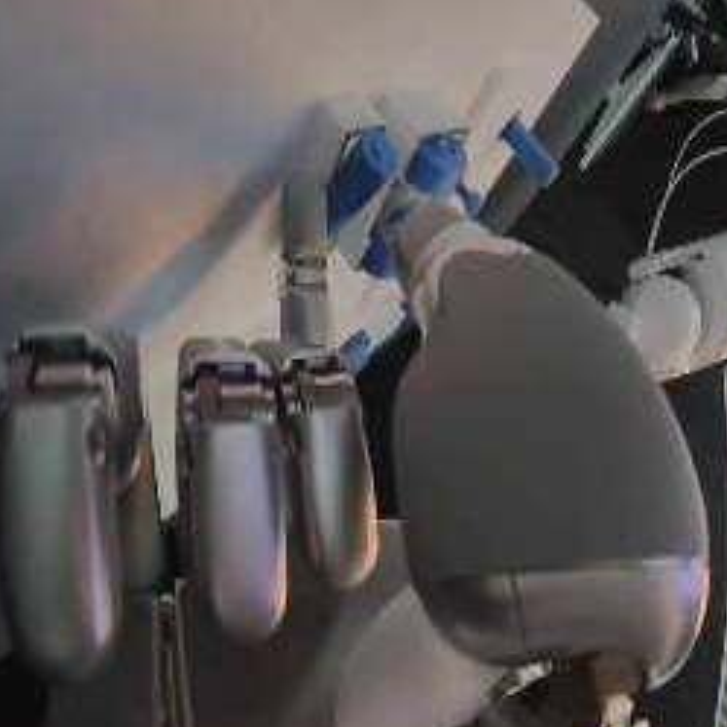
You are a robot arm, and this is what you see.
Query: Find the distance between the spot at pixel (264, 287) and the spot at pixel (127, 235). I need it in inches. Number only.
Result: 3.1
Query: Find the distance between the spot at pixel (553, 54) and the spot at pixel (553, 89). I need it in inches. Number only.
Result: 2.4
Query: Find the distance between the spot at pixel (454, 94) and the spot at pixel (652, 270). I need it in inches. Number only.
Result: 13.4
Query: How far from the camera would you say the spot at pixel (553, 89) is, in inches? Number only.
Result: 10.4
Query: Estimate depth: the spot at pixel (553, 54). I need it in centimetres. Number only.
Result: 21.2
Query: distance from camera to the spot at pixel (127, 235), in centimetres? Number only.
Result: 9.1
